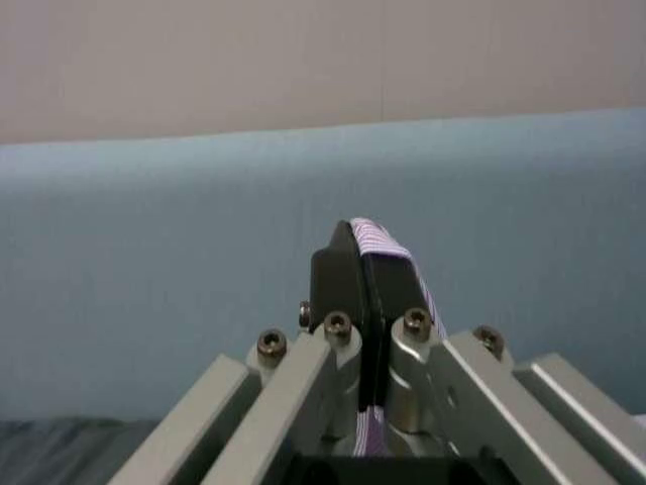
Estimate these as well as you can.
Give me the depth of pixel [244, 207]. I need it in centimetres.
around 48.5 cm
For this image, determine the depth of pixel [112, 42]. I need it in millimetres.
around 536 mm
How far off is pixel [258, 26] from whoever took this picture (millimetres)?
around 526 mm
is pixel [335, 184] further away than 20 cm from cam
yes
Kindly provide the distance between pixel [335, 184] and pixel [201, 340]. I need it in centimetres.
around 30.8 cm
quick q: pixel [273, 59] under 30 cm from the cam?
no
